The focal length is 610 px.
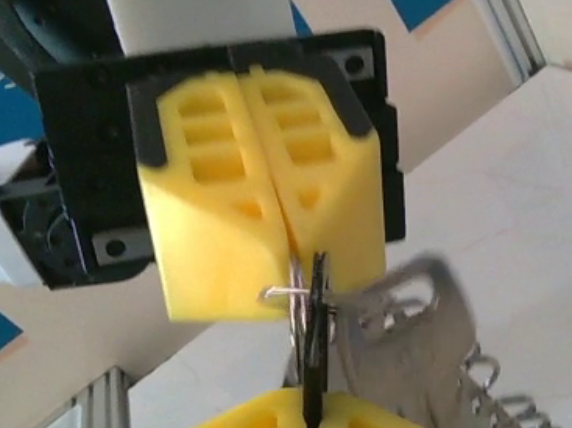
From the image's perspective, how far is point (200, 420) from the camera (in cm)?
68.4

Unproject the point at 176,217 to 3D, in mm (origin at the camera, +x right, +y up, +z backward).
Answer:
(-20, -1, -115)

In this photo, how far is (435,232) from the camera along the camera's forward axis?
68.4 cm

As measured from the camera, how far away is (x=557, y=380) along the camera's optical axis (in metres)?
0.469

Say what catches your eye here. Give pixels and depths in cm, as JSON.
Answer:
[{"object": "key", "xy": [312, 350], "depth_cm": 9.0}]

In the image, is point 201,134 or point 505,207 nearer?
point 201,134

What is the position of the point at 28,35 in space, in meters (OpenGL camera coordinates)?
(-0.094, 0.065, -0.225)

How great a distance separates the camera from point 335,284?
112 mm

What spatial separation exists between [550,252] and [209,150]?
51.4cm

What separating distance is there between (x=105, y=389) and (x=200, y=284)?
79.5 centimetres

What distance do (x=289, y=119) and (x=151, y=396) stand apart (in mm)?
704

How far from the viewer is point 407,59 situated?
81.8cm

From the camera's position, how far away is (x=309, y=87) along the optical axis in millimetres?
144

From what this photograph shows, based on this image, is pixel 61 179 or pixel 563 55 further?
pixel 563 55

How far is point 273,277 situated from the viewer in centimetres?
10.7

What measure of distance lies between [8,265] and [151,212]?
0.206 m

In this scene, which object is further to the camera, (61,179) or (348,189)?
(61,179)

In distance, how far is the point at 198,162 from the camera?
0.124 m
